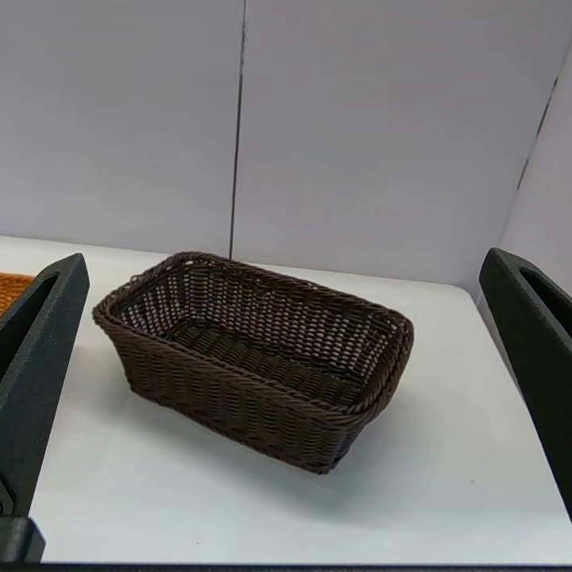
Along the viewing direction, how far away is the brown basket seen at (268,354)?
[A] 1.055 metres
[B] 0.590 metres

[B]

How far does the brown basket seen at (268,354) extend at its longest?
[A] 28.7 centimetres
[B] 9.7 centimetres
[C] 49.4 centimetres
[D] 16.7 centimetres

[A]

